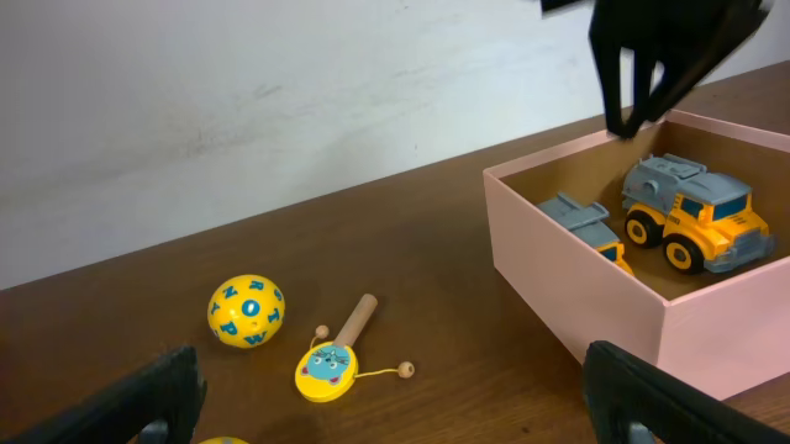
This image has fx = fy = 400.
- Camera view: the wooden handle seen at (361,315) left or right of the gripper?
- left
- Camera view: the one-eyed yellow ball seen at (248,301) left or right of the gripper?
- left
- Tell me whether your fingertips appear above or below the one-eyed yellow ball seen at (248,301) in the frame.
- below
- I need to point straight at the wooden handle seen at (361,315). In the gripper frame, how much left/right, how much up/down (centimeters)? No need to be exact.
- left: 3 centimeters, down: 15 centimeters
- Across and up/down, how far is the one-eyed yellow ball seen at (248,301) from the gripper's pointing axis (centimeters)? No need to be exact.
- left: 12 centimeters, down: 13 centimeters
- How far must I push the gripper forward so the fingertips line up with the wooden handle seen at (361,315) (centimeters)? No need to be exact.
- 21 centimeters
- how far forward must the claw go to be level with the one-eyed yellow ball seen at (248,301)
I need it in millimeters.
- 198 millimeters
